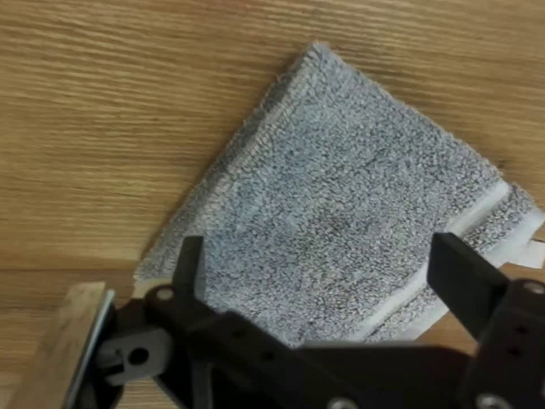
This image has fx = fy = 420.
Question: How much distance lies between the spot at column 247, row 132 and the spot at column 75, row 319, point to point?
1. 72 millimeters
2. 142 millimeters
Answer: 2. 142 millimeters

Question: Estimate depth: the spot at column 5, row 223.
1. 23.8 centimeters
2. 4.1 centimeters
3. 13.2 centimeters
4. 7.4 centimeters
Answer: 1. 23.8 centimeters

